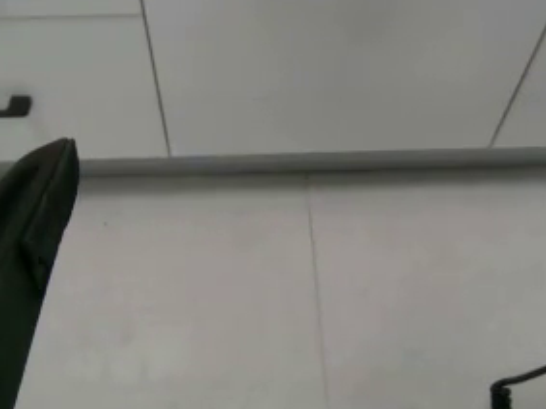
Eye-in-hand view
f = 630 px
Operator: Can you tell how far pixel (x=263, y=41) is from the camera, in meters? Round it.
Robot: It's 0.60 meters away.
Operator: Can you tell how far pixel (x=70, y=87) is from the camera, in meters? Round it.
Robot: It's 0.63 meters away.
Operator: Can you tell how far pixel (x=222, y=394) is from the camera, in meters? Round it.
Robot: It's 0.69 meters away.
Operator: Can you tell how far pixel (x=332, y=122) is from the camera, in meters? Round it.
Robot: It's 0.71 meters away.
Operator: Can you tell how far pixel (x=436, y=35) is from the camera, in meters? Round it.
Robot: It's 0.61 meters away.
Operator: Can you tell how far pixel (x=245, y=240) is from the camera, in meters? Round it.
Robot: It's 0.80 meters away.
